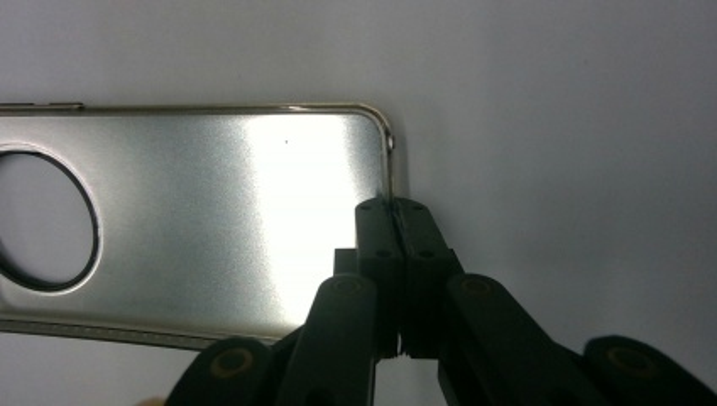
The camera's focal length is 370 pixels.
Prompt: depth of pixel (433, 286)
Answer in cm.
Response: 7.3 centimeters

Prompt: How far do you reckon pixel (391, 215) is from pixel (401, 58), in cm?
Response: 4.4 centimeters

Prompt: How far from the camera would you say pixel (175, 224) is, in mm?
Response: 126 millimeters

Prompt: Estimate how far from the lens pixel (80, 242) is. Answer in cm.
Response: 13.5 centimeters

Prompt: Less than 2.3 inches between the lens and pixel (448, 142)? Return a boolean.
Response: false

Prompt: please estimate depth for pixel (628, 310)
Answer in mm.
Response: 105 millimeters

